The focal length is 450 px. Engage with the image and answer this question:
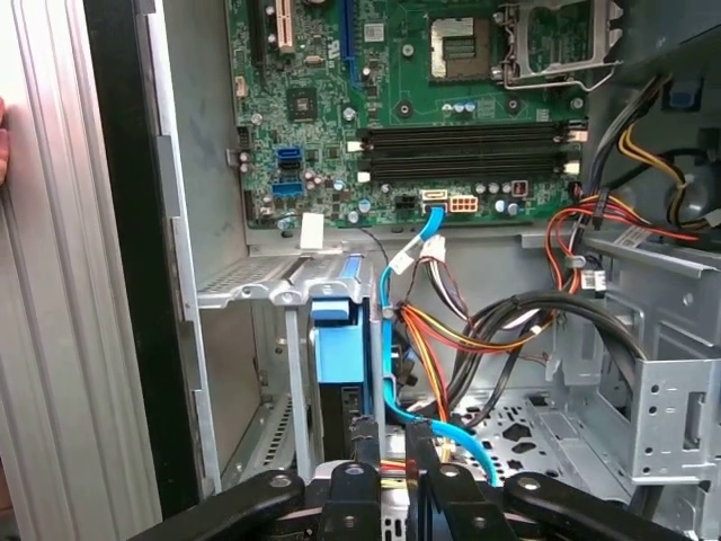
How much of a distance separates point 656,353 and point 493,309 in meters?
0.098

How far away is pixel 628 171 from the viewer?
32.8cm

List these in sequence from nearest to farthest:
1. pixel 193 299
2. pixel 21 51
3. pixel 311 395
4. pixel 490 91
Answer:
pixel 193 299 → pixel 311 395 → pixel 490 91 → pixel 21 51

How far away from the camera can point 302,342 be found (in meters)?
0.212

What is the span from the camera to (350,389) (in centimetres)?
21.2

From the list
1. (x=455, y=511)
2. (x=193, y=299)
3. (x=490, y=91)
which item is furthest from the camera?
(x=490, y=91)

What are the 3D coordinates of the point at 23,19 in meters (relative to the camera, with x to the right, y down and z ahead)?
(-0.252, -0.191, 0.330)

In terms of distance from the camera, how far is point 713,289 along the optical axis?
196 millimetres

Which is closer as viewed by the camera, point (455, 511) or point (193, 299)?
point (455, 511)

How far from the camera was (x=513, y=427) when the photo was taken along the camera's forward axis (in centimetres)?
33.4

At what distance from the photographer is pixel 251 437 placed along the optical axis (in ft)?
1.037

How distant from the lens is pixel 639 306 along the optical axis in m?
0.255

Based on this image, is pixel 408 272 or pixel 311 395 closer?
pixel 311 395

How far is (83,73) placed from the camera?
13.24 inches

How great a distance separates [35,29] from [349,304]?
1.102 feet

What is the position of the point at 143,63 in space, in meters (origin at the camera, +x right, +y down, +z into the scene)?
(-0.082, -0.081, 0.168)

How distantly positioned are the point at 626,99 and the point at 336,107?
20.9cm

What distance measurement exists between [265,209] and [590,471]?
0.282m

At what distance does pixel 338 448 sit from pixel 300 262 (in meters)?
0.131

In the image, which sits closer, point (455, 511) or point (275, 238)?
point (455, 511)

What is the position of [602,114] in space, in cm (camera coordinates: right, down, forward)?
(17.5, -11.7, 32.0)

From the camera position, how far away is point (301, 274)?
25.9 centimetres

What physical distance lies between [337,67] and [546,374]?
0.852 ft
